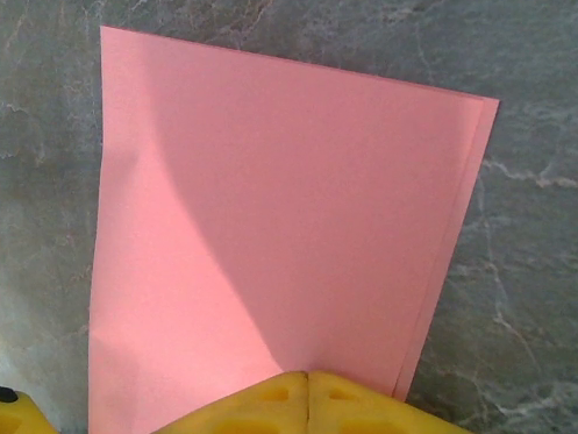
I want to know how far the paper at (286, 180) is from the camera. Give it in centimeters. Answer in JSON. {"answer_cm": 9.1}
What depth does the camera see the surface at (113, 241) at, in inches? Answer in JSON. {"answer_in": 5.7}
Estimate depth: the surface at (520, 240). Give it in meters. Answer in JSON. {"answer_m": 0.064}
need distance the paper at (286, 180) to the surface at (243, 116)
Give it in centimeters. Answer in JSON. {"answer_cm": 1.9}
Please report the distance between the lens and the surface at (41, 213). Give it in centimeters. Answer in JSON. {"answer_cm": 18.8}
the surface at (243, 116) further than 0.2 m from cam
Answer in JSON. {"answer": false}
